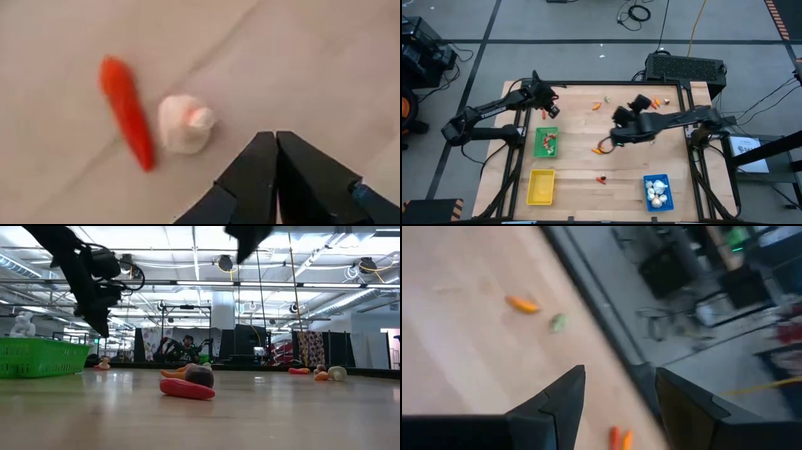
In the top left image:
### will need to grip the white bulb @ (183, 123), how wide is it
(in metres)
A gripper closing on the white bulb @ (183, 123) needs an opening of about 0.026 metres.

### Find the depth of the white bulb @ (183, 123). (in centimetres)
Measured from the camera, the white bulb @ (183, 123) is 18.8 centimetres away.

